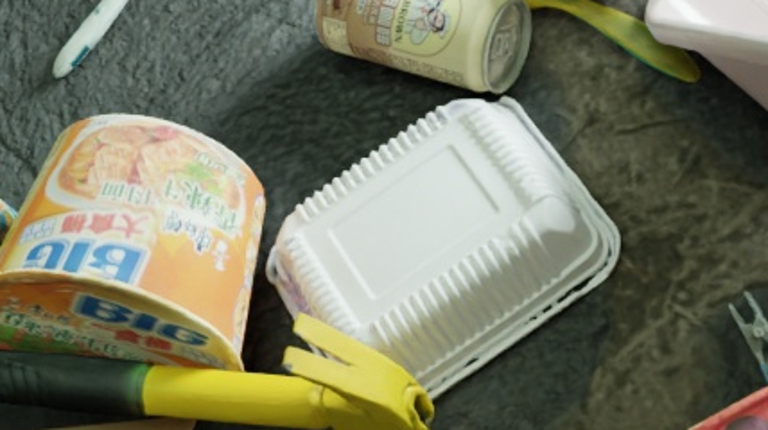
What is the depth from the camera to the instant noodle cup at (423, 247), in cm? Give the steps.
Edge pixels: (287, 310), (543, 132)
Actual size parallel to the image plane ≈ 16.7 cm
Size in the image = √((543 - 287)² + (310 - 132)²) = 312 px
Focal length ≈ 1650 px
Distance from the camera = focal length × actual size / size in the image = 1650 × 16.7 / 312 = 88.3 cm
